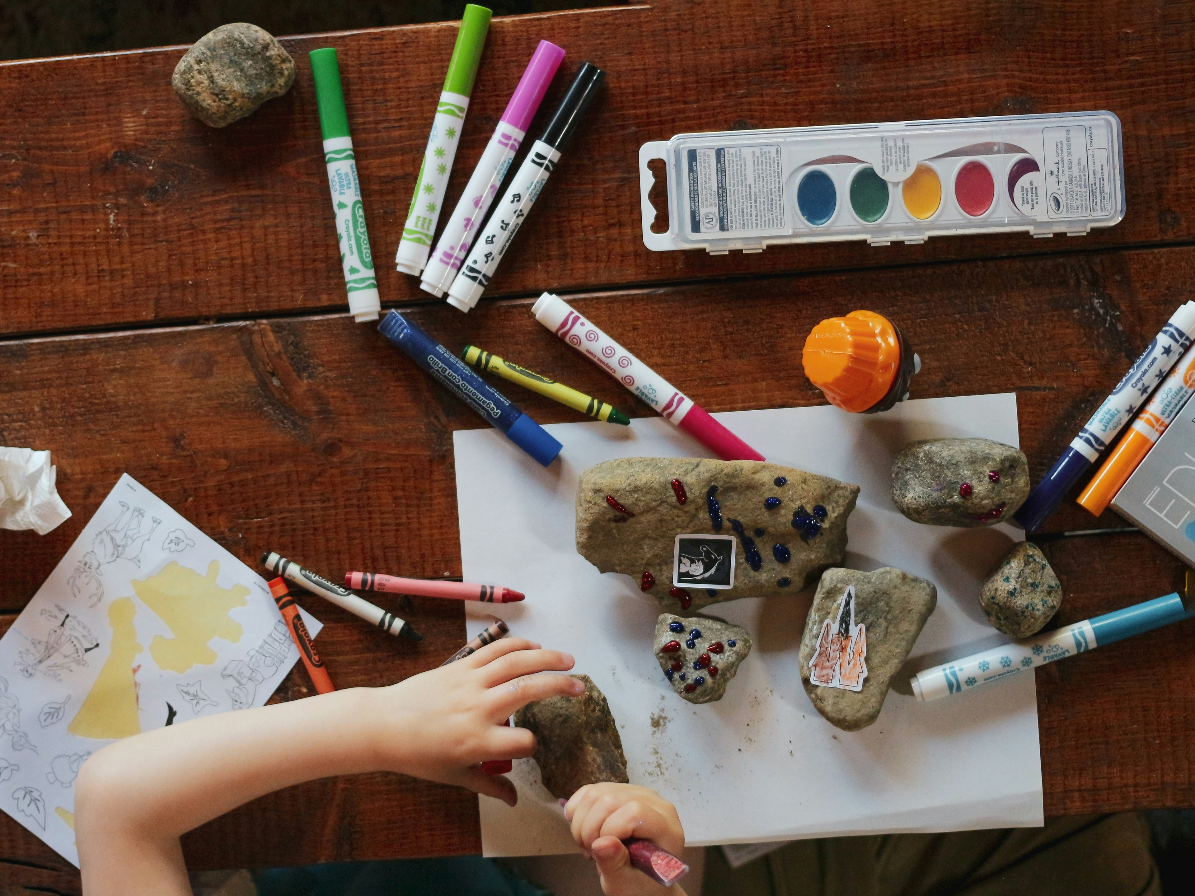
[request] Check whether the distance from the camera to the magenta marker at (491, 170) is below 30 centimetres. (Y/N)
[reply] N
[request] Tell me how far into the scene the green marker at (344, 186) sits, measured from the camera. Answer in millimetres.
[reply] I'd say 613 millimetres.
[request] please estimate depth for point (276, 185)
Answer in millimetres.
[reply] About 622 millimetres.
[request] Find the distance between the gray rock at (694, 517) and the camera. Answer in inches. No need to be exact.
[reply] Roughly 23 inches.
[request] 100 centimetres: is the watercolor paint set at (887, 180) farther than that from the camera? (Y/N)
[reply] N
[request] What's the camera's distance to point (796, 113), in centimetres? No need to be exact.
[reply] Looks like 61 centimetres.
